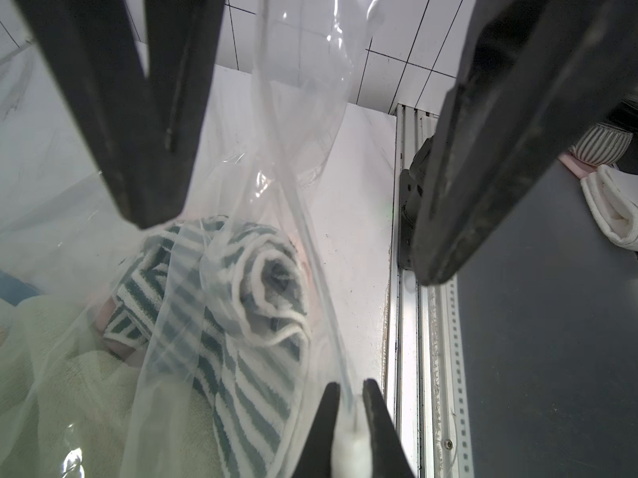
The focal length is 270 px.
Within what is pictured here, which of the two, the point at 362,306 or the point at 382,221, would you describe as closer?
the point at 362,306

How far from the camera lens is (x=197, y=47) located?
0.225ft

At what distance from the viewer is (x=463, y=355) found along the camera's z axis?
0.352 meters

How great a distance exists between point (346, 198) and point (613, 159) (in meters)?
0.589

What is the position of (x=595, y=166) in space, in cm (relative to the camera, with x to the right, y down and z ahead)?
(60.0, -14.8, 53.7)

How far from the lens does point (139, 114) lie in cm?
5.6

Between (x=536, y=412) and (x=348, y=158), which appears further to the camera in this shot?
(x=348, y=158)

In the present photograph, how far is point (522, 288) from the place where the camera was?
1.350 feet

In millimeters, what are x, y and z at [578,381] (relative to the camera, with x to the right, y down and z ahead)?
(368, 189, 352)

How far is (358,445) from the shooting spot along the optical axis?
0.065m

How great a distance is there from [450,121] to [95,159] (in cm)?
8.8

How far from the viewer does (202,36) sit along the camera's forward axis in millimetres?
69

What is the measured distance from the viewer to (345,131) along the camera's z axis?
1.757ft

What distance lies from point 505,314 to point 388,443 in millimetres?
422

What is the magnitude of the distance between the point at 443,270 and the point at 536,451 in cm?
41.1

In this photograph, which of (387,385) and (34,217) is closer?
(387,385)

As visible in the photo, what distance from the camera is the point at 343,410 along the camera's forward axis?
0.254 feet
